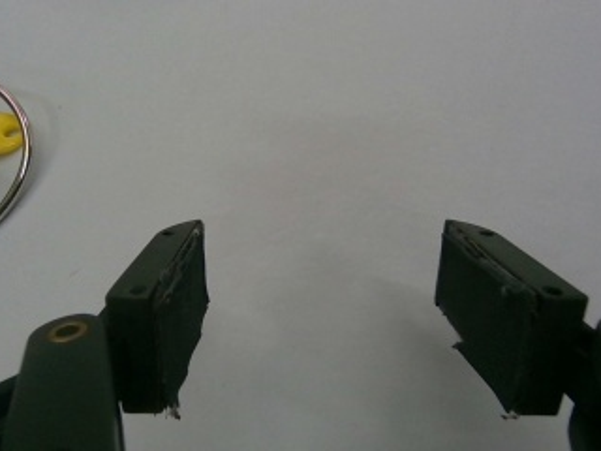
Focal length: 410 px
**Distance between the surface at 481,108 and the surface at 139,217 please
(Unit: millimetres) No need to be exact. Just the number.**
134

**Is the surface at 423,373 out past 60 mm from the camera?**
Yes

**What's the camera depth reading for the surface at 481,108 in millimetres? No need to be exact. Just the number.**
156

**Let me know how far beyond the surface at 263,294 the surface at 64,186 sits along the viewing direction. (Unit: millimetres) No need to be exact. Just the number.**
27

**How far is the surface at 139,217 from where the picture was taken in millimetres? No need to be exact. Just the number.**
147

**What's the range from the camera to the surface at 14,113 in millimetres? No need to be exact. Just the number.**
174

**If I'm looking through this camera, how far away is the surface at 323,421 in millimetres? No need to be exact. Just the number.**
112

